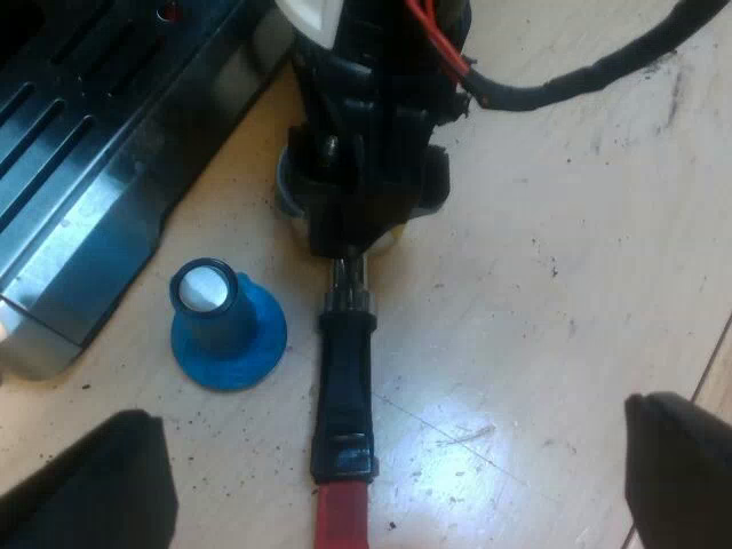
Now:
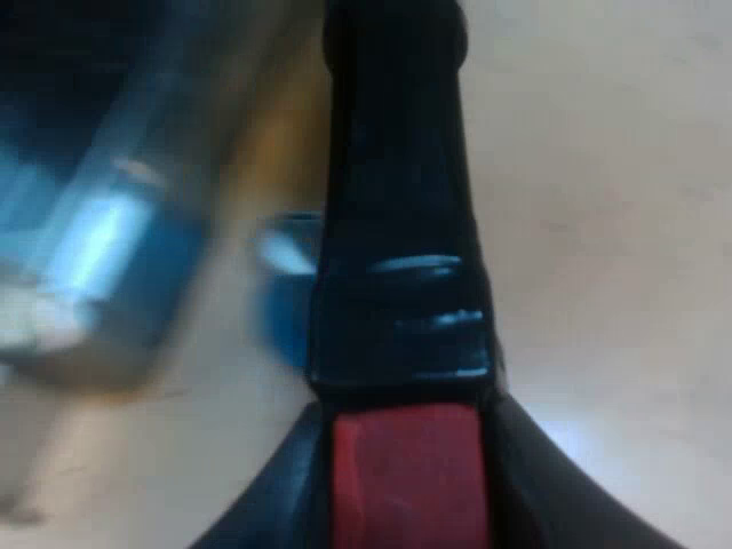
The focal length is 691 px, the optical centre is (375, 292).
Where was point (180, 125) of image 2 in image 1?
[114, 159]
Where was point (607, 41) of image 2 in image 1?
[496, 123]
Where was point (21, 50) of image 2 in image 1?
out of view
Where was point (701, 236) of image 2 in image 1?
[540, 298]
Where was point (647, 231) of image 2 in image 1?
[499, 289]
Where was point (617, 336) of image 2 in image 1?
[458, 372]
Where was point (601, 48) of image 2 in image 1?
[489, 128]
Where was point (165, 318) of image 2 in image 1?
[84, 315]
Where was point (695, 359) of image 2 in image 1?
[517, 398]
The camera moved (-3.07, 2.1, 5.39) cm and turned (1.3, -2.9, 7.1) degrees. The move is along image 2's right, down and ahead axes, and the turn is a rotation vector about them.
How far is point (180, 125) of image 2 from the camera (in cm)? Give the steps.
Match in image 1: (114, 159)
Lens distortion: small
Corrected for the turn = (114, 159) rotated by (-1.3, 2.9, -7.1) degrees = (141, 208)
Parallax in y = 208 - 125 = 83 px
Pixels from centre = 208 - 292 = -84 px
Depth = (focal length * move down - pixels from centre * move ahead) / parallax = (691 * 2.1 - (-84) * 5.39) / 83 = (1451.1 - (-452.76)) / 83 = 1903.86 / 83 = 22.9 cm
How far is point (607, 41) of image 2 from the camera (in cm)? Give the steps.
Match in image 1: (496, 123)
Lens distortion: small
Corrected for the turn = (496, 123) rotated by (-1.3, 2.9, -7.1) degrees = (510, 122)
Parallax in x = 510 - 607 = -97 px
Pixels from centre = 510 - 375 = 135 px
Depth = (focal length * move right - pixels from centre * move ahead) / parallax = (691 * (-3.07) - 135 * 5.39) / (-97) = (-2121.37 - 727.65) / (-97) = -2849.02 / (-97) = 29.4 cm
